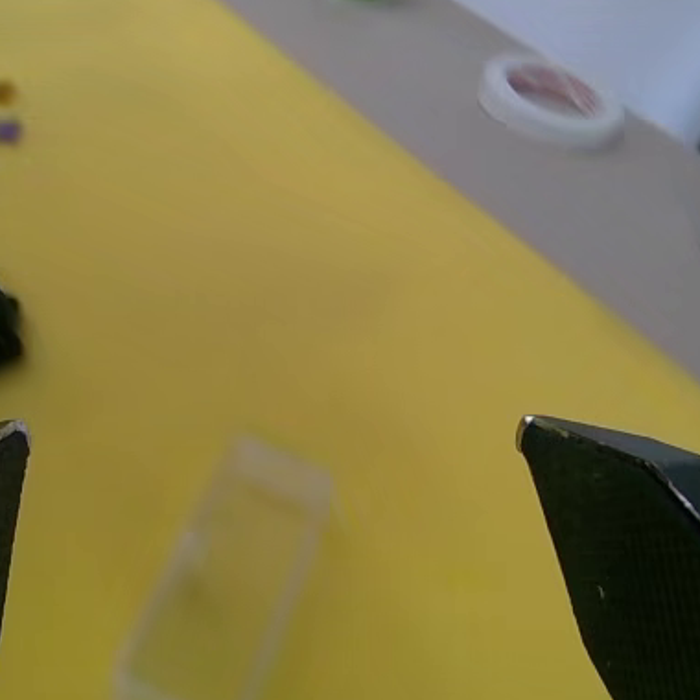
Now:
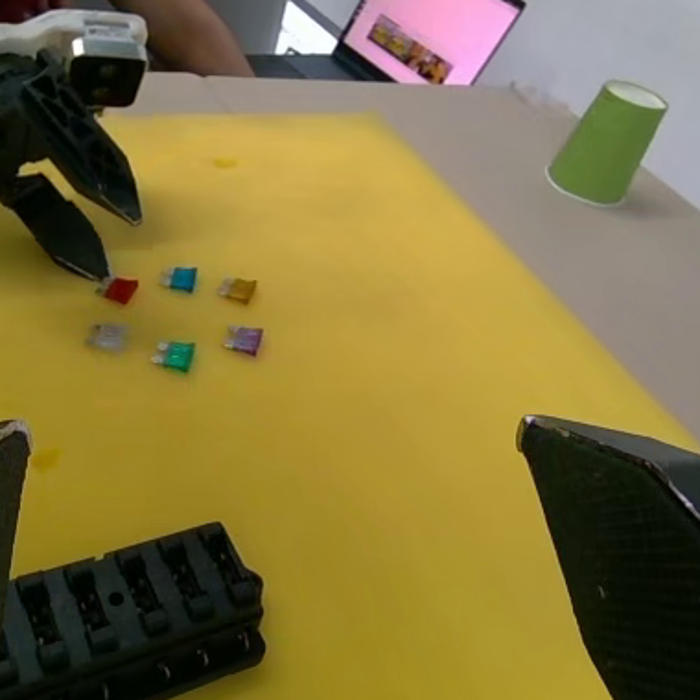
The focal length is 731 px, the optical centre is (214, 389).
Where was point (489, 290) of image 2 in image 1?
[241, 68]
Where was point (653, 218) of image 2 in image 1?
[407, 8]
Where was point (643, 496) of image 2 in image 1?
on the gripper
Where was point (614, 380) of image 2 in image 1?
[354, 127]
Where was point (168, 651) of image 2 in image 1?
out of view
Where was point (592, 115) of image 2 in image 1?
out of view
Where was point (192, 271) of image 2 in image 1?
out of view
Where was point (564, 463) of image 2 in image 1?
on the gripper
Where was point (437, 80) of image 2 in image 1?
out of view
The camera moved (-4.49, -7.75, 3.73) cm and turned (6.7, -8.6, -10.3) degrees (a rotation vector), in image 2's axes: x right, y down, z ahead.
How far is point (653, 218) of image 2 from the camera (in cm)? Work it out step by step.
Same point in image 1: (407, 8)
Lens distortion: too large to triangulate
Depth by eye ≈ 59.7 cm
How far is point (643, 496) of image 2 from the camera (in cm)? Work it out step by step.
Same point in image 1: it moves with the camera, so can't triangulate
Depth by eye ≈ 7.5 cm
